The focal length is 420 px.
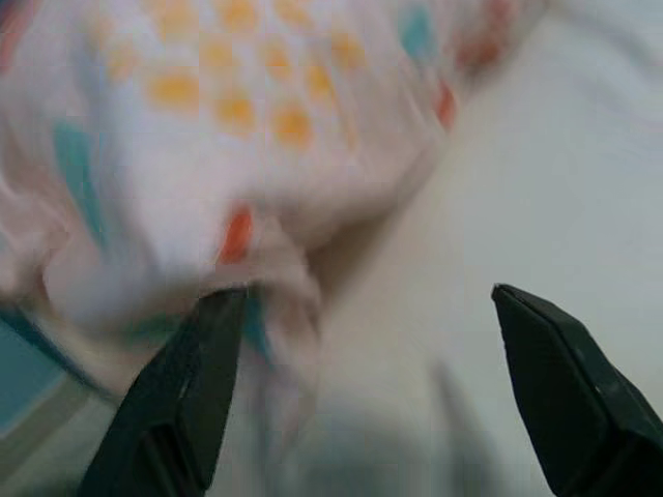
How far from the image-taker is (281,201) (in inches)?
4.94

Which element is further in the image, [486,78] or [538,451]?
[486,78]

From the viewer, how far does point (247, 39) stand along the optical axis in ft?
0.460

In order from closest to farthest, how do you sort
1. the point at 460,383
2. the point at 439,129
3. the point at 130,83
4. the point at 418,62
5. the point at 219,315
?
the point at 219,315, the point at 130,83, the point at 460,383, the point at 418,62, the point at 439,129

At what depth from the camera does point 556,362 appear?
81 mm

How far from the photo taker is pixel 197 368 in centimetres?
7.5

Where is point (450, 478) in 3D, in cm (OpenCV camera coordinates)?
(4.1, 8.3, 14.8)

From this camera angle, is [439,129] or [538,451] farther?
[439,129]

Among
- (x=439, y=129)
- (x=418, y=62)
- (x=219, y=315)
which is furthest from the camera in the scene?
(x=439, y=129)

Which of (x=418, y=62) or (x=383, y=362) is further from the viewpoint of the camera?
(x=418, y=62)

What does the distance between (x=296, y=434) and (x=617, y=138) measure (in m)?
0.229

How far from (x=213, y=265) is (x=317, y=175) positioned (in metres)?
0.054

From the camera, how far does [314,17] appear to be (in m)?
0.158

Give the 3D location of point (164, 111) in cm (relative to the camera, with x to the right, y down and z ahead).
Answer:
(-4.6, -3.6, 11.6)

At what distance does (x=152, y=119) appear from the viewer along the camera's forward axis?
11.4cm

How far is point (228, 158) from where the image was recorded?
0.114 meters

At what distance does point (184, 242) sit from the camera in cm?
9.9

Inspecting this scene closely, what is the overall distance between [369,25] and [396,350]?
138 mm

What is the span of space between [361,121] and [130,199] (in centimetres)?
10.3

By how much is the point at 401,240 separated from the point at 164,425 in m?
0.165

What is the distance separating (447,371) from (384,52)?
0.458ft

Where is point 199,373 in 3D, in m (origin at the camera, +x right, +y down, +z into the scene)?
(-0.024, 0.023, 0.076)

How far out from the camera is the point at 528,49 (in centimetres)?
32.5
